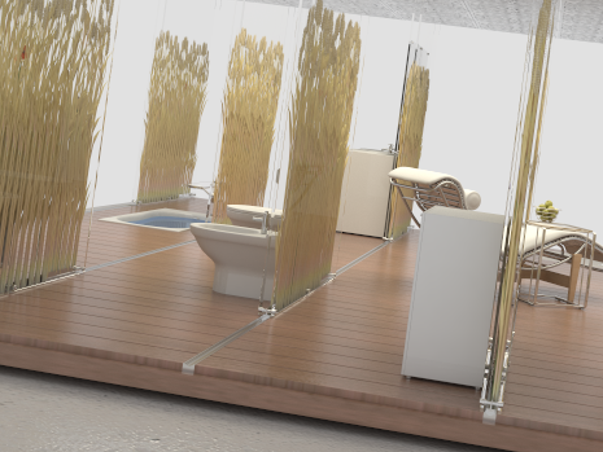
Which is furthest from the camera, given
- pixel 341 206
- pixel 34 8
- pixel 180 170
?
pixel 180 170

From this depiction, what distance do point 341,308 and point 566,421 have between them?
7.37ft

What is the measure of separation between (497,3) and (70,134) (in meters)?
8.96

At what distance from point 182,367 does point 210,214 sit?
4.67m

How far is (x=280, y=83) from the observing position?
428 inches

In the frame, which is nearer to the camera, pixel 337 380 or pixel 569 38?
pixel 337 380

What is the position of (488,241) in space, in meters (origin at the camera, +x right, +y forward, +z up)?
(0.81, 4.94, -0.07)

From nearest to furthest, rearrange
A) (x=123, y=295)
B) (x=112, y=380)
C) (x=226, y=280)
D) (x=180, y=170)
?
1. (x=112, y=380)
2. (x=123, y=295)
3. (x=226, y=280)
4. (x=180, y=170)

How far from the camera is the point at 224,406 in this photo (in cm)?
492

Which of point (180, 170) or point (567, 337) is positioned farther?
point (180, 170)

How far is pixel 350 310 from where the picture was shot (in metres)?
6.70

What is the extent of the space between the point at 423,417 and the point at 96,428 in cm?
126

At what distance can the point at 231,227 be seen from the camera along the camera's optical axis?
22.9ft

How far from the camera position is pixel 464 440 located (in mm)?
4601

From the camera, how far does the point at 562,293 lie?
8.63 meters

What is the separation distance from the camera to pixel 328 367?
512 centimetres

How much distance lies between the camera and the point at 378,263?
29.7 ft

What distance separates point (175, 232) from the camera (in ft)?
31.0

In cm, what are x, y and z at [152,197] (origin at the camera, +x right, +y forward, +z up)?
(-148, 1165, 29)

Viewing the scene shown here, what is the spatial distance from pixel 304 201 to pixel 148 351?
1737 millimetres

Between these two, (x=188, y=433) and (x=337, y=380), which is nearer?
(x=188, y=433)

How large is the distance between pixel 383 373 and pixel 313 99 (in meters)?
1.81

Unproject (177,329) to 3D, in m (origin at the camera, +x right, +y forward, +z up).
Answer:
(-0.58, 5.55, -0.48)
